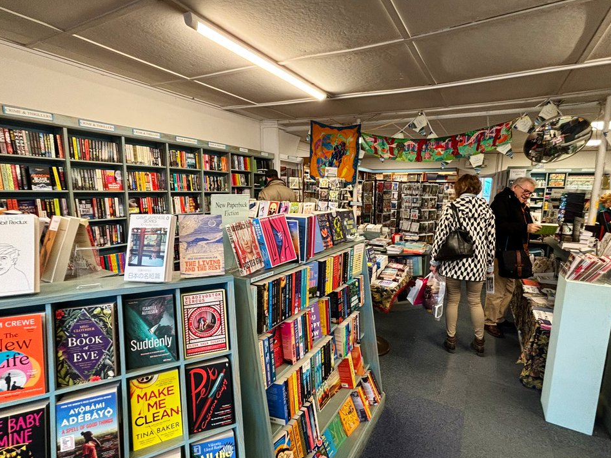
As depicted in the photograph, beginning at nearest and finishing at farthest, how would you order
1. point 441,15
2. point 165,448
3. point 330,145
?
point 165,448 → point 441,15 → point 330,145

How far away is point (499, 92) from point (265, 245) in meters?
3.93

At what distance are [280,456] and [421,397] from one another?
1624 millimetres

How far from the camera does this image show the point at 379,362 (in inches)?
117

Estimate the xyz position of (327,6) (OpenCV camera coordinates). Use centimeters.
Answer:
(16, -154, 209)

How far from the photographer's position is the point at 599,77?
9.99ft

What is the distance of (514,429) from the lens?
208cm

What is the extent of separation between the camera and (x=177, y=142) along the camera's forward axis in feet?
14.6

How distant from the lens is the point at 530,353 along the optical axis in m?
2.53

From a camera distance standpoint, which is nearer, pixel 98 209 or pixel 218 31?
pixel 218 31

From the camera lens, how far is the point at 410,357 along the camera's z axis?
3.06 m

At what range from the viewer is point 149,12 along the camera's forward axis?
2.33 meters

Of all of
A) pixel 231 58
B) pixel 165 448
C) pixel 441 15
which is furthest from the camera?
pixel 231 58

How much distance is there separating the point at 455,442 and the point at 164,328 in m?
2.13

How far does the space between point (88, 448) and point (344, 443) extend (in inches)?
58.9

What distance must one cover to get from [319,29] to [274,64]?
0.80 metres

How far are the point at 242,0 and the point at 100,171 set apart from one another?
2.75 m

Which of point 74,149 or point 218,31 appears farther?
point 74,149

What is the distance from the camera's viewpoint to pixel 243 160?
567 centimetres

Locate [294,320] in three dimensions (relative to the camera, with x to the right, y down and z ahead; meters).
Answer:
(-0.05, 0.48, 1.54)

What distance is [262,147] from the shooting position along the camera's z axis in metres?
6.15

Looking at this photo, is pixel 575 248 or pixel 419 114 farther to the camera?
pixel 419 114

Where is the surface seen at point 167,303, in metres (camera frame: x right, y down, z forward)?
(-0.52, 0.29, 1.15)
